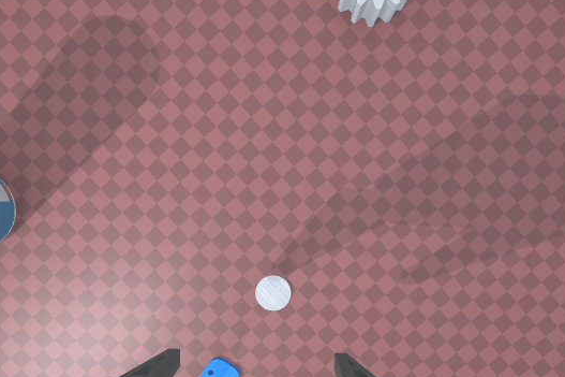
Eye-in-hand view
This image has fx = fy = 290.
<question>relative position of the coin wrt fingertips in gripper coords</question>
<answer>6 millimeters to the right, then 19 millimeters up, then 54 millimeters forward.</answer>
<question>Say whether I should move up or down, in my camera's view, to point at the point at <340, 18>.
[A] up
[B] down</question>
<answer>[A] up</answer>
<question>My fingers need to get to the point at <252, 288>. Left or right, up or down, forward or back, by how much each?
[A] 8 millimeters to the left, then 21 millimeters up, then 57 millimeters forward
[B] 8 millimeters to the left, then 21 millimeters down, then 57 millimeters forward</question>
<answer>[A] 8 millimeters to the left, then 21 millimeters up, then 57 millimeters forward</answer>
